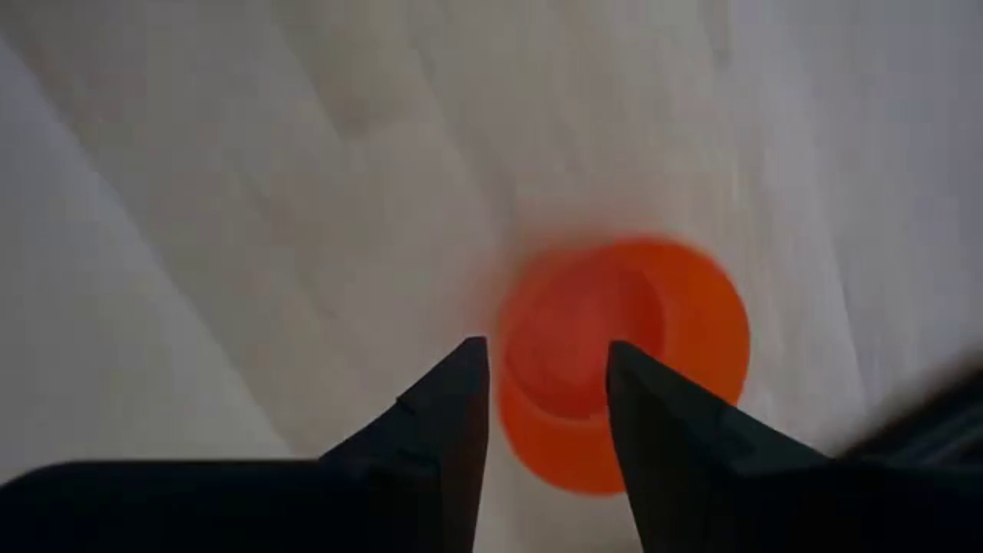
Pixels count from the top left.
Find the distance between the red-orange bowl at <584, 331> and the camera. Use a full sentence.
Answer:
The red-orange bowl at <584, 331> has a depth from the camera of 0.254m.
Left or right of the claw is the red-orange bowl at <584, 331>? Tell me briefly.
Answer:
The red-orange bowl at <584, 331> lies to the gripper's right.
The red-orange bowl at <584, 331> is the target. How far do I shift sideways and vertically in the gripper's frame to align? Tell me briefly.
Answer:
It's 0.034m right and 0.058m down.
